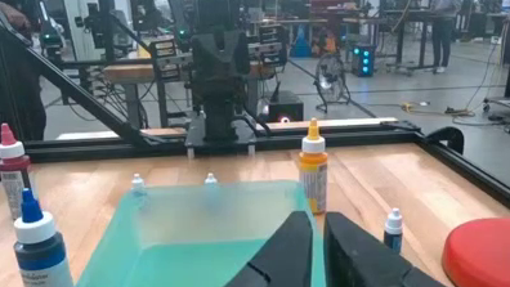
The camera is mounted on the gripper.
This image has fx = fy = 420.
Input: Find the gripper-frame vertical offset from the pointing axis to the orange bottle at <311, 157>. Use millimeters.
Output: 103 mm down
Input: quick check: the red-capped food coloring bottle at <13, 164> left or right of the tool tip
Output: Left
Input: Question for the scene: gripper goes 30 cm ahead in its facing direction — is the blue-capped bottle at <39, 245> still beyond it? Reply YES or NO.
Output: NO
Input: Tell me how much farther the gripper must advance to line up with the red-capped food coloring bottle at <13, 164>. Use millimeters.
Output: Approximately 254 mm
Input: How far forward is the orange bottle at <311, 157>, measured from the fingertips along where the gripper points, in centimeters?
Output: Approximately 38.1 cm
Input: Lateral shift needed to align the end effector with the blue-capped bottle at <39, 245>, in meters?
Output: 0.169 m left
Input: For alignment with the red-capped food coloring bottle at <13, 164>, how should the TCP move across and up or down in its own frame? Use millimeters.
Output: 246 mm left, 67 mm down
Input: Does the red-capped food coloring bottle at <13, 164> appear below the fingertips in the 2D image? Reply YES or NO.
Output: NO
